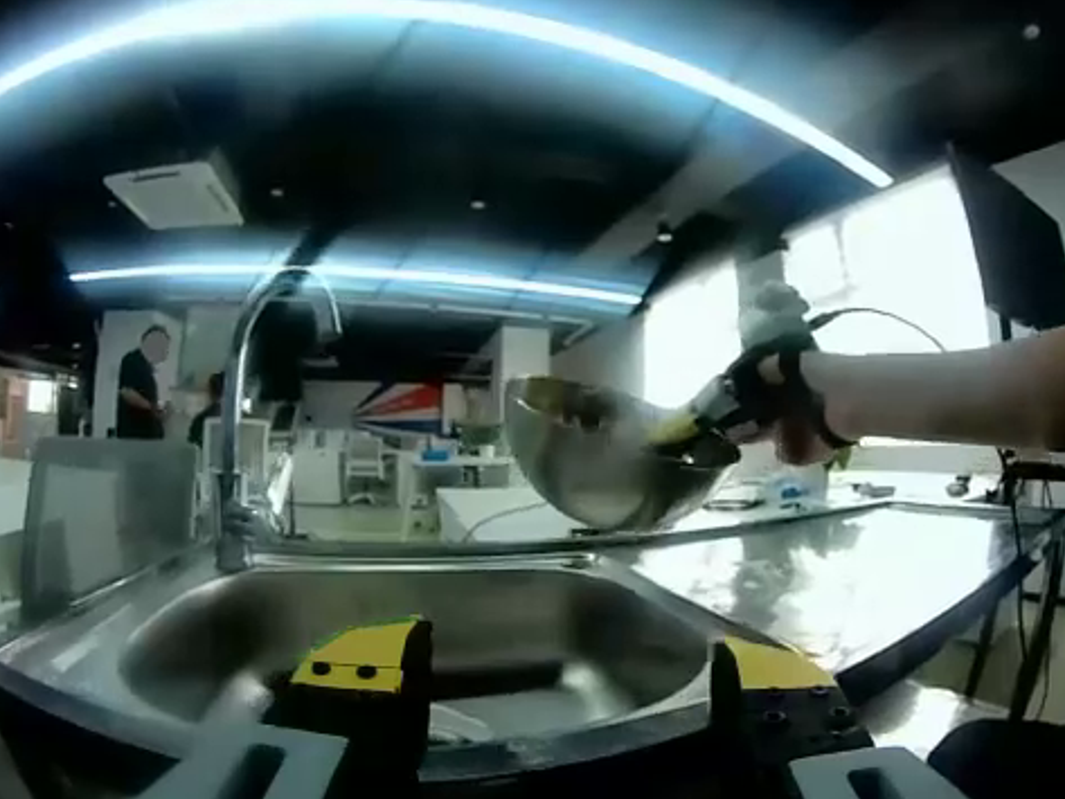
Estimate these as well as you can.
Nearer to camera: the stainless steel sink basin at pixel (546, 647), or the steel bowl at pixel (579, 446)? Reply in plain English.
Of the stainless steel sink basin at pixel (546, 647) and the steel bowl at pixel (579, 446), nearest the camera position is the steel bowl.

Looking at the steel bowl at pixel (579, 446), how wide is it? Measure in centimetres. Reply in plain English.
The width of the steel bowl at pixel (579, 446) is 18.5 centimetres.

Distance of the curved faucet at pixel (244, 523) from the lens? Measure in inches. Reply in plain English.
In this image, the depth of the curved faucet at pixel (244, 523) is roughly 16.0 inches.

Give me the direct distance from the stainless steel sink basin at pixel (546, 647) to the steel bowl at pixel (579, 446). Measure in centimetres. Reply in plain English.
In the real scene, the stainless steel sink basin at pixel (546, 647) and the steel bowl at pixel (579, 446) are separated by 27.5 centimetres, point to point.

